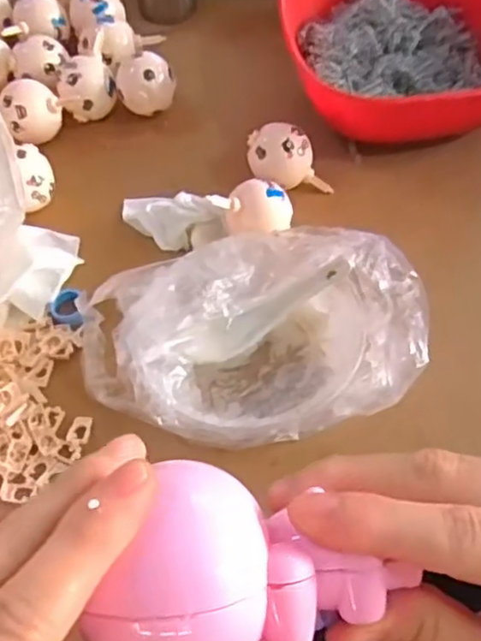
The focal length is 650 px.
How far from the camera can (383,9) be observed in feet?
1.864

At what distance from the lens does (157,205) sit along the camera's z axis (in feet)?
1.629

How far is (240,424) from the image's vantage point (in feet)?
1.293

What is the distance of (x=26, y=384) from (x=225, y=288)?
15.3 cm

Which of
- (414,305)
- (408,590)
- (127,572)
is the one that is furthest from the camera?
(414,305)

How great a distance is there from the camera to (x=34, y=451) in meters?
0.424

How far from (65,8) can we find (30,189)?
218 millimetres

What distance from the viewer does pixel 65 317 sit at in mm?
482

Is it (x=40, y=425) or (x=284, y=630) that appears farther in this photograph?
(x=40, y=425)

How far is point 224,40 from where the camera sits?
2.173 ft

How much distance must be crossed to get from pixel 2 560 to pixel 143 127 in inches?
19.34

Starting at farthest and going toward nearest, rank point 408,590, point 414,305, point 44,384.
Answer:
point 44,384
point 414,305
point 408,590

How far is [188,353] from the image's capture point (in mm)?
431

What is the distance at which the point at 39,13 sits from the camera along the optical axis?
0.620 m

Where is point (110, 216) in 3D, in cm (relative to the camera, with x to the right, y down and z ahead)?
(-10.3, -8.2, 54.1)

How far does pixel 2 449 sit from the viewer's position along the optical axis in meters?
0.426

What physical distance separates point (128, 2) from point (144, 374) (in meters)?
0.420

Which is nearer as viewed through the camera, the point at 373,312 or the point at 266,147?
the point at 373,312

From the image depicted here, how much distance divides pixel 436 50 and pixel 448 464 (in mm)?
496

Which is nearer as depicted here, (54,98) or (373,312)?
(373,312)

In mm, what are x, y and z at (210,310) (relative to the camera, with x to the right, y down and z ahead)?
(-18, -6, 417)

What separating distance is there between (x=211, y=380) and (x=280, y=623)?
0.942 ft

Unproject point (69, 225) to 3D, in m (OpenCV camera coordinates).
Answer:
(-0.135, -0.074, 0.536)
